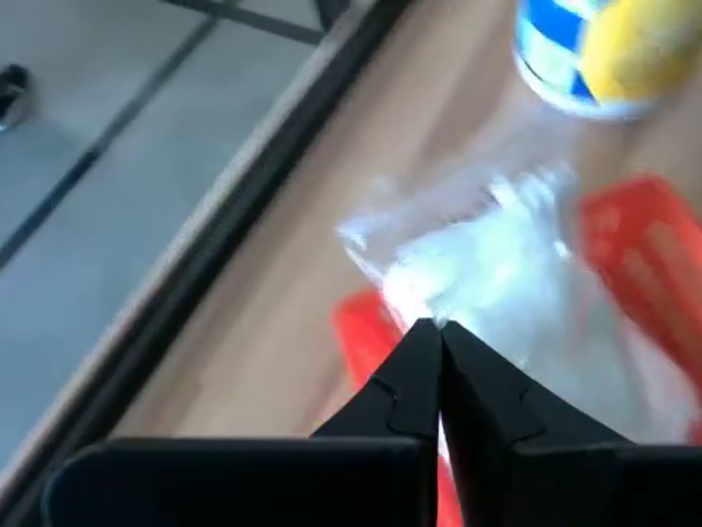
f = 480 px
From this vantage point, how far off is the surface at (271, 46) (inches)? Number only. 67.3
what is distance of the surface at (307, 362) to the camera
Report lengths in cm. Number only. 25.2
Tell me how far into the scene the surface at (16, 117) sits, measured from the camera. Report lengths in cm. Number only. 181.8
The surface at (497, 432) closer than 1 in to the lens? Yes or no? no
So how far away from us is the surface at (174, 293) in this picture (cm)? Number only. 27.8
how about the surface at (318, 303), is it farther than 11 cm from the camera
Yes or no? yes
